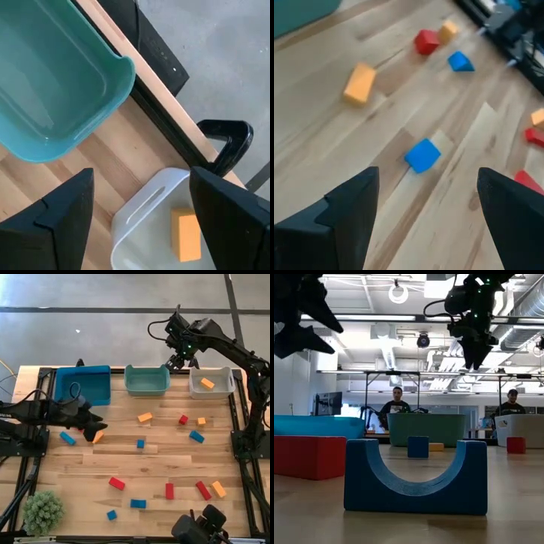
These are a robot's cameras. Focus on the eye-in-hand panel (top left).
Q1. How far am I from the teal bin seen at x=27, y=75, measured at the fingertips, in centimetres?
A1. 24.4 centimetres away.

